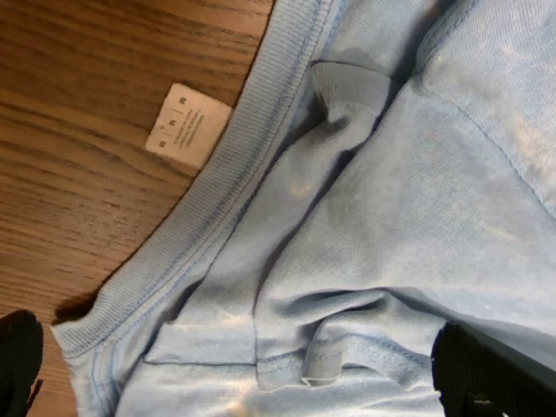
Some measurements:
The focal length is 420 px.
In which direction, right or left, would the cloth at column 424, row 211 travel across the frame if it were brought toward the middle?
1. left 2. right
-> 1. left
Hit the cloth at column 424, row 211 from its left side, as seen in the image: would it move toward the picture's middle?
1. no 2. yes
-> 1. no
